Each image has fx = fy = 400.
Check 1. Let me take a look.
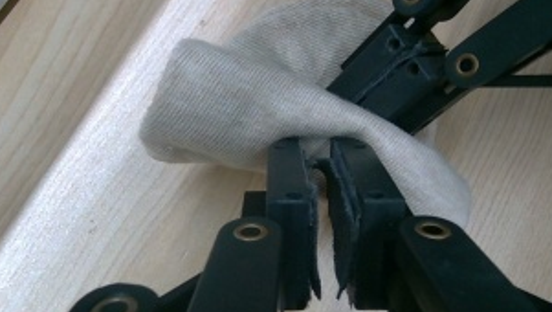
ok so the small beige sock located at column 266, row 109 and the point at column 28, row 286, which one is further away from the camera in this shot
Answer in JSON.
{"value": "point at column 28, row 286"}
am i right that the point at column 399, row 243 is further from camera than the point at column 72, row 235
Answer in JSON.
{"value": false}
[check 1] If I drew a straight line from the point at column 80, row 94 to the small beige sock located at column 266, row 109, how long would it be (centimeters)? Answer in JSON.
{"value_cm": 8.7}
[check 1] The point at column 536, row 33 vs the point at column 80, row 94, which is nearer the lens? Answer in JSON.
{"value": "point at column 536, row 33"}
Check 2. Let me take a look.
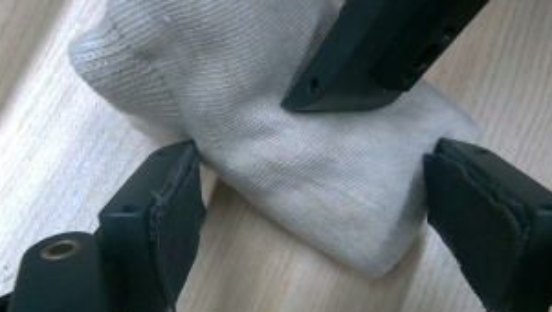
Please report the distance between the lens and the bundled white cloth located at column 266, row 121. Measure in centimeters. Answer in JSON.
{"value_cm": 8.1}
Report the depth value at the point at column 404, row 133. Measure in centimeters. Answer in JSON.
{"value_cm": 8.8}
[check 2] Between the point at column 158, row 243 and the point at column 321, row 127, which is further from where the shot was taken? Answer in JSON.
{"value": "point at column 321, row 127"}
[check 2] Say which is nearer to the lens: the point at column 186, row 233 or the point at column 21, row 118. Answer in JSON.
{"value": "point at column 186, row 233"}
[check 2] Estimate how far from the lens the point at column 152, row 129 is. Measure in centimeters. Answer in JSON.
{"value_cm": 8.9}
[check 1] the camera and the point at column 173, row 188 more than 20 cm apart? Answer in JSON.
{"value": false}
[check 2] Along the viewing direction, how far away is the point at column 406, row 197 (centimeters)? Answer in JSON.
{"value_cm": 8.6}
